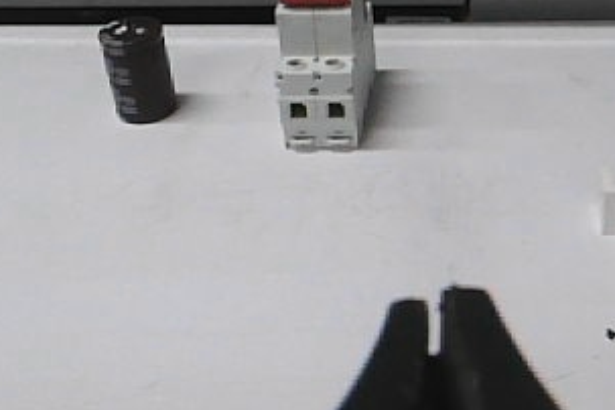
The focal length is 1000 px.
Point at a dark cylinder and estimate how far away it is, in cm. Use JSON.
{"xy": [130, 41], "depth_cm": 47.6}
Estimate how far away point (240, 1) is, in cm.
57.9
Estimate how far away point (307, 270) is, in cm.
39.6
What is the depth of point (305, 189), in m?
0.44
